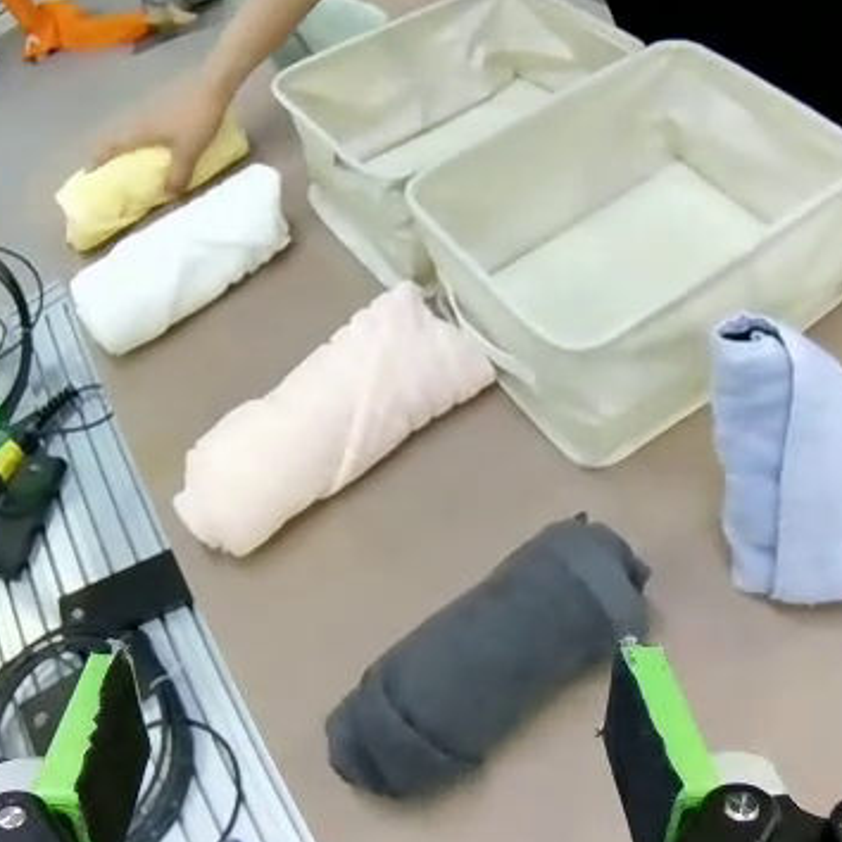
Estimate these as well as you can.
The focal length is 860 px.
**Question:** I need the width of the white towel at x=170, y=269. A rough figure will do.
**Answer:** About 9 centimetres

**Question:** I'm trying to tell which is farther from the camera, the dark grey roll at x=434, y=705 or the pink roll at x=396, y=369.
**Answer:** The pink roll

**Question:** Okay, and how long is the dark grey roll at x=434, y=705? A rough figure will do.
**Answer:** About 21 centimetres

